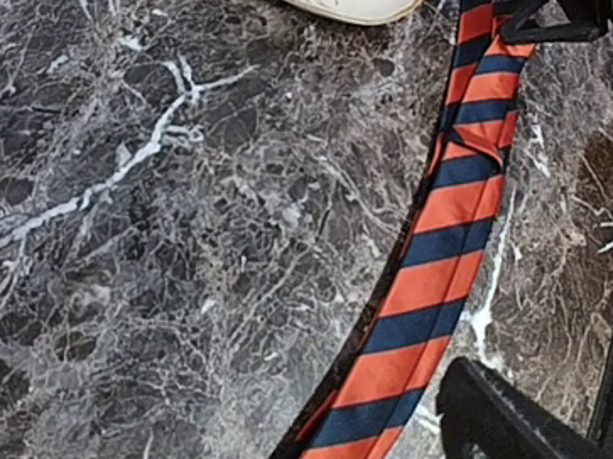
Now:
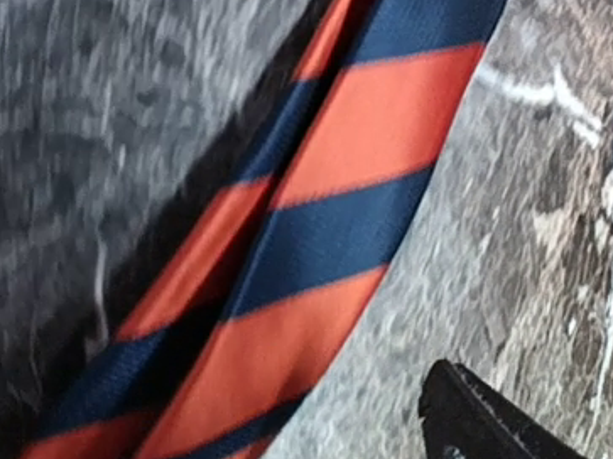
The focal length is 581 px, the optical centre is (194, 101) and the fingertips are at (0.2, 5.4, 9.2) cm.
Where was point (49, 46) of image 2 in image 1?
[146, 350]
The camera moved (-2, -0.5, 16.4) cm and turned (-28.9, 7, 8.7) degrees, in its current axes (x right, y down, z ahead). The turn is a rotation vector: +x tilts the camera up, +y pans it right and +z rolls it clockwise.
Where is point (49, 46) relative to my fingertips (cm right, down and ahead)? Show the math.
Match in image 1: (146, 350)
Lens distortion: noticeable, but triangulation still works here
With the camera's turn undone = (146, 350) rotated by (28.9, -7, -8.7) degrees = (93, 54)
Parallax in x = 93 - 49 = 44 px
Pixels from centre = 93 - 194 = -101 px
Depth = (focal length * move right - pixels from centre * move ahead) / parallax = (581 * (-2) - (-101) * 16.4) / 44 = (-1162 - (-1656.4)) / 44 = 494.4 / 44 = 11.2 cm
Right of the camera = (x - centre x) * depth / focal length = (49 - 194) * 11.2 / 581 = -2.8 cm
Down from the camera = (y - centre y) * depth / focal length = (46 - 101) * 11.2 / 581 = -1.1 cm
From the fingertips = (right, down, depth) - fingertips = (-2.8, -1.1, 11.2) - (0.2, 5.4, 9.2) = (-3.0, -6.5, 2.0) cm
Between the fingers? no
